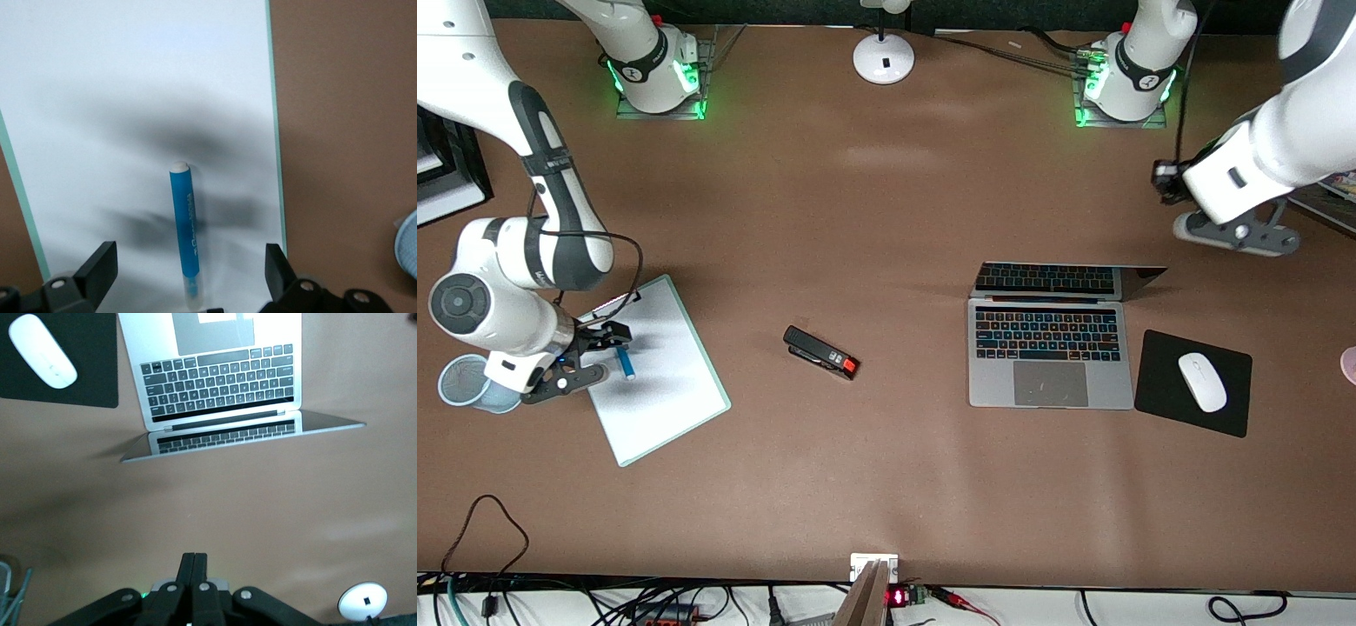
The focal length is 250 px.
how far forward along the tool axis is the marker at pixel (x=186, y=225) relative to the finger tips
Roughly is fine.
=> 39 mm.
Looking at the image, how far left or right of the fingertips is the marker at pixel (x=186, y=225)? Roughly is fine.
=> Left 8 mm.
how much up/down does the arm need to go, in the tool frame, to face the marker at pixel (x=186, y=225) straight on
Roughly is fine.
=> Up 1 mm.
